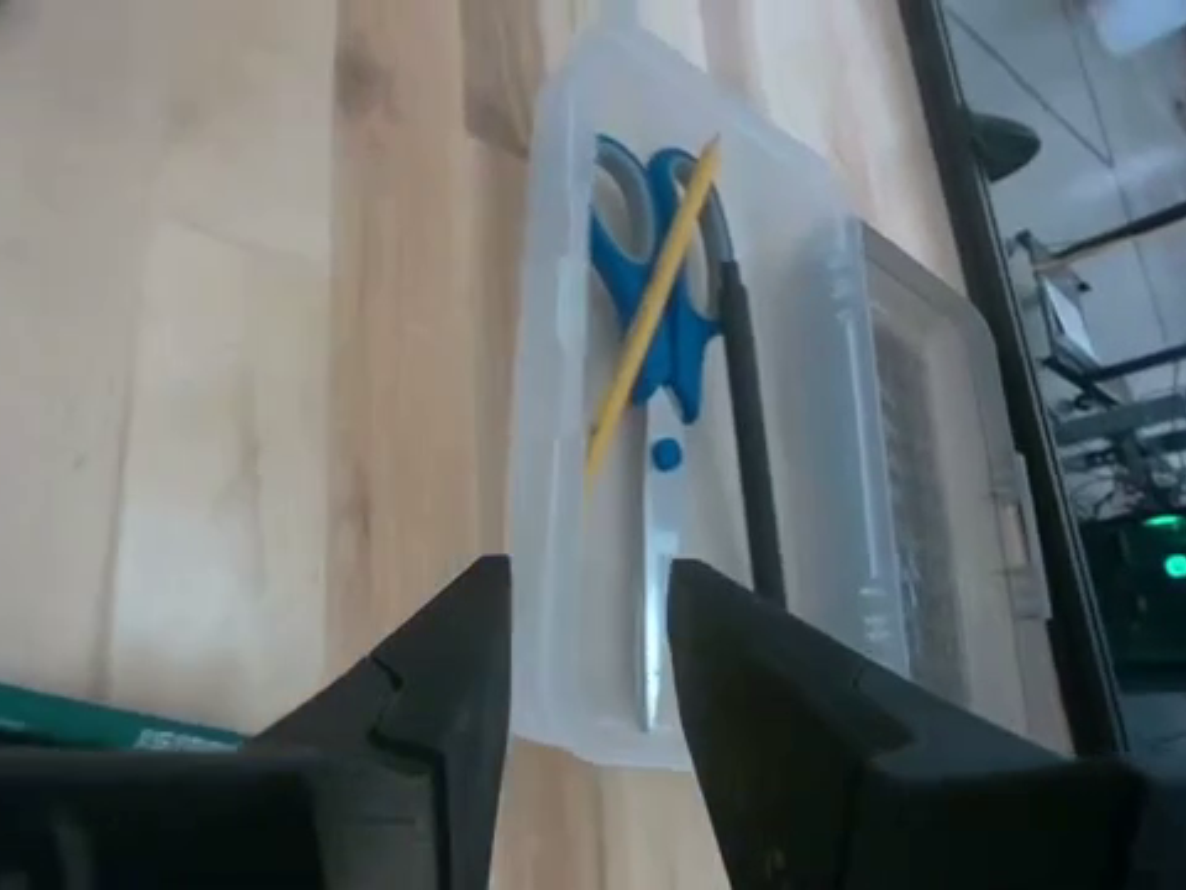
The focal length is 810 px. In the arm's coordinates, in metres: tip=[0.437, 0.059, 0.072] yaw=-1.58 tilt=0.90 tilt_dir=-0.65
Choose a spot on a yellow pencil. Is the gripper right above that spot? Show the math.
Yellow pencil: at (653, 312)
Going straight down, the gripper lands at: (322, 635)
Gap right in the image ≈ 0.090 m
Gap up in the image ≈ 0.100 m
Image right, in the arm's axes = (cos(yaw), sin(yaw)) = (cos(-1.58), sin(-1.58)) = (-0.009, -1.000)
Image up, in the arm's axes = (-sin(yaw), cos(yaw)) = (1.000, -0.009)
Move = gap right · image right + gap up · image up = 0.090 · (-0.009, -1.000) + 0.100 · (1.000, -0.009) = (0.099, -0.091) m
Goal = tip + move = (0.437, 0.059) + (0.099, -0.091) = (0.536, -0.032) m
Distance to move = √(0.099² + (-0.091)²) = 0.134 m
Lined up (within 0.02 m)? 0.134 ≥ 0.02, so no
